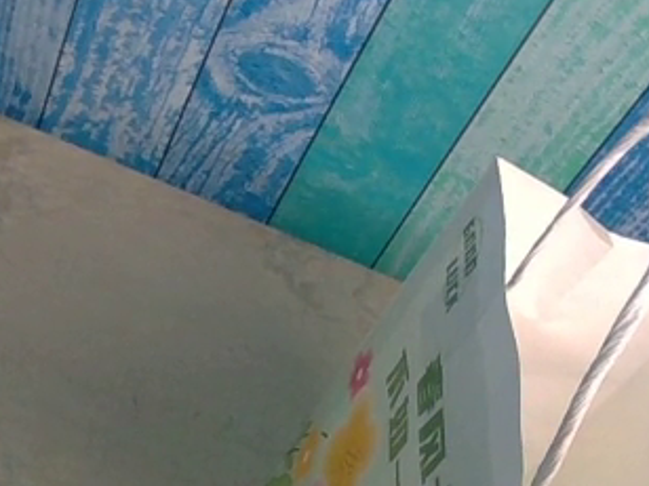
The range from the camera to point (584, 7) is 54.1cm.
The range from the camera to point (576, 95) is 57.9cm.
The range from the camera to point (43, 213) is 55.0cm.
The range from the camera to point (123, 373) is 48.8cm.
The range from the camera to point (74, 432) is 44.8cm.
The range from the camera to point (416, 354) is 29.2cm.
